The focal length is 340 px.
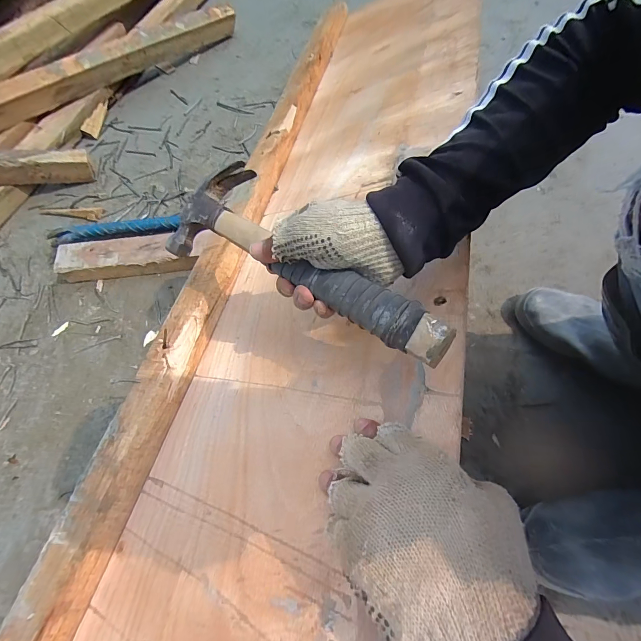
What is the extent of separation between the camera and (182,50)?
82.5 cm

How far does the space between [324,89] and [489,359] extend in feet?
2.062

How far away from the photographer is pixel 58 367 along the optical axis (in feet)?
1.778

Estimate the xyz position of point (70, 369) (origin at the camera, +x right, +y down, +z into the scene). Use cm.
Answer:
(-39.7, 7.8, 53.9)

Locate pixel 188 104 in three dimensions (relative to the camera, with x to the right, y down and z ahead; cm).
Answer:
(-30.9, -50.4, 79.3)

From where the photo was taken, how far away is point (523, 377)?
1.719ft

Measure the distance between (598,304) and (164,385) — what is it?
62.9 centimetres

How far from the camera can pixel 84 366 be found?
1.771ft

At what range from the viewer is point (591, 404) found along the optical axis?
0.497 meters

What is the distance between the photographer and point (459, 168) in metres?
0.249

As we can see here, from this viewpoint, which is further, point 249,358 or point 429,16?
point 429,16

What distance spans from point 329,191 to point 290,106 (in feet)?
0.886

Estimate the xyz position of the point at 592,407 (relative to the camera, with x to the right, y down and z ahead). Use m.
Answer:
(0.396, 0.127, 0.494)

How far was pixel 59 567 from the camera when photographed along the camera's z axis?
314 millimetres

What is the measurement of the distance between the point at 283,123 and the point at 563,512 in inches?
28.72

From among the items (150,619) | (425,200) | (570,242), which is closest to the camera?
(425,200)

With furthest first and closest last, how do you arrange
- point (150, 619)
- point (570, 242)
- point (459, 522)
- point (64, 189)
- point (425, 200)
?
point (64, 189) > point (570, 242) > point (150, 619) > point (425, 200) > point (459, 522)

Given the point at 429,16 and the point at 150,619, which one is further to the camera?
the point at 429,16

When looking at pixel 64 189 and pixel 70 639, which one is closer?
pixel 70 639

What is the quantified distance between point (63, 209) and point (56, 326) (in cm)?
26.3

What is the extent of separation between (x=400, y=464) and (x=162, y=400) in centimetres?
30.5

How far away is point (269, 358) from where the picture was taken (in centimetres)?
38.6

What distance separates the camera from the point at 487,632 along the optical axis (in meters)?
0.147
